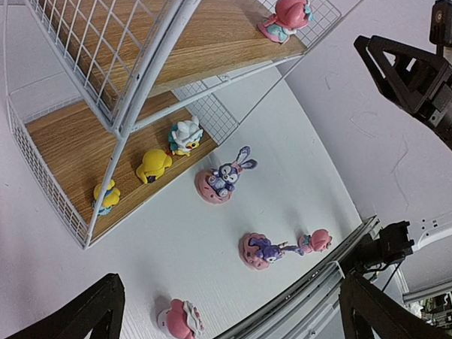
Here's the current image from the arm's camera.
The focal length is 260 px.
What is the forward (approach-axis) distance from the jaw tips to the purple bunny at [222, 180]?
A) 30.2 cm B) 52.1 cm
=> A
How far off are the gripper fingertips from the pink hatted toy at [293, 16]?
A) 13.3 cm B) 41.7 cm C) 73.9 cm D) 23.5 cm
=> D
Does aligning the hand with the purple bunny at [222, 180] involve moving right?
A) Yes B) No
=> B
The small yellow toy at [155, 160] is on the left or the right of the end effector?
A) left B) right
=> A
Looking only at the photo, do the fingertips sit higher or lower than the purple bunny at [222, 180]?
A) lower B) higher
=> A
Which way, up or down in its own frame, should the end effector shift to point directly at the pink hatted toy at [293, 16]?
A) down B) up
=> B
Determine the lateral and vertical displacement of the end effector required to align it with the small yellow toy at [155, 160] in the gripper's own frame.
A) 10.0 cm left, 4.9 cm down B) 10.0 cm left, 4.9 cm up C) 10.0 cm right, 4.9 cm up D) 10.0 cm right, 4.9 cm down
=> A
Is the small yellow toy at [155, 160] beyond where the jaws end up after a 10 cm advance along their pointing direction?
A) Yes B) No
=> A
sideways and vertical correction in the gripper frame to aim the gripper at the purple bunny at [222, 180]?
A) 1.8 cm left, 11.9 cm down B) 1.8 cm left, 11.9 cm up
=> A
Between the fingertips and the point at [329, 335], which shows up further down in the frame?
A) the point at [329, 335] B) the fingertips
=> A
